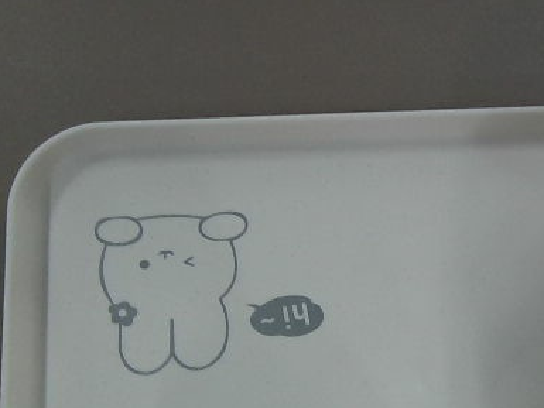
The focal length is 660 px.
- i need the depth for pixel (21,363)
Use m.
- It's 0.252 meters away.
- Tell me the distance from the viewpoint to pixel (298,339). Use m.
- I'd estimate 0.255 meters.
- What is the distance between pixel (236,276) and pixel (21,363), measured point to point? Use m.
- Approximately 0.086 meters.
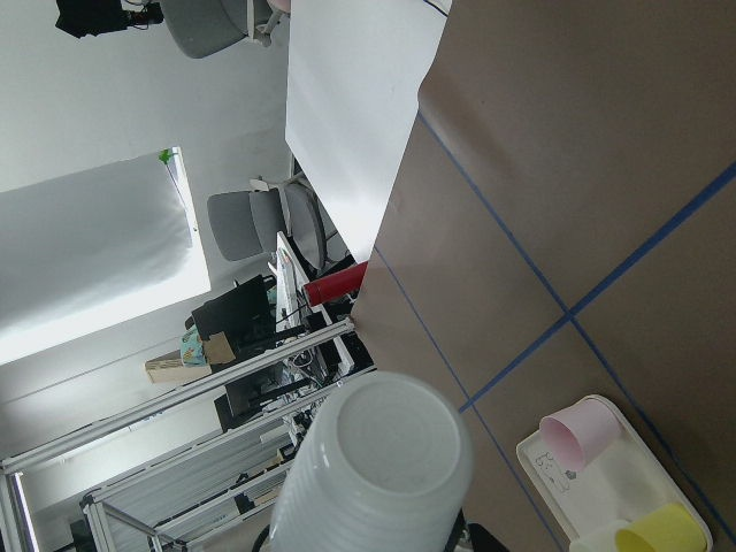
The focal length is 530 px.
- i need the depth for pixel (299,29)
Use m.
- It's 1.401 meters away.
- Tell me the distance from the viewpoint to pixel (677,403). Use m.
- I'd estimate 0.605 meters.
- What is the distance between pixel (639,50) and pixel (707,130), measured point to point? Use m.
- Approximately 0.099 meters.
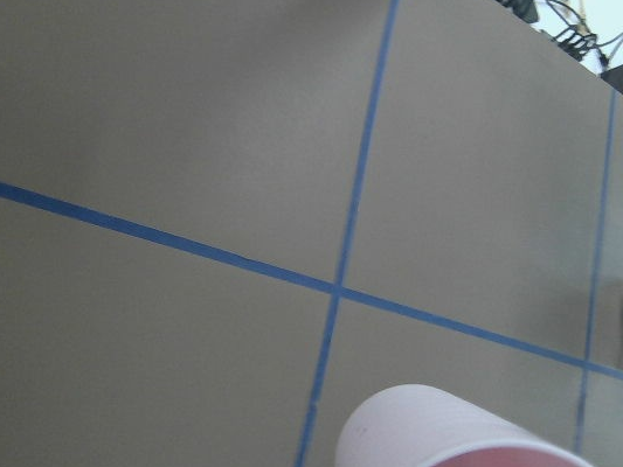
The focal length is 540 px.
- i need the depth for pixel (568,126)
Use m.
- It's 0.722 meters away.
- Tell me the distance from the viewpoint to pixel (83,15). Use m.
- I'd estimate 0.408 meters.
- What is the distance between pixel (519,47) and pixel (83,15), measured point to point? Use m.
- Approximately 0.514 meters.
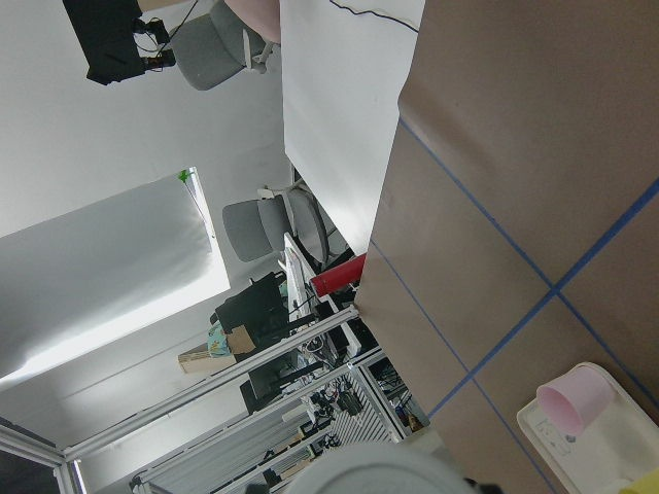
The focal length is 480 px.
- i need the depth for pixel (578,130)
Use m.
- It's 0.551 meters away.
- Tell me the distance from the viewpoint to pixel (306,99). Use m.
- I'd estimate 1.466 meters.
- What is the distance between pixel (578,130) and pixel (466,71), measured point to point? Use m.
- Approximately 0.189 meters.
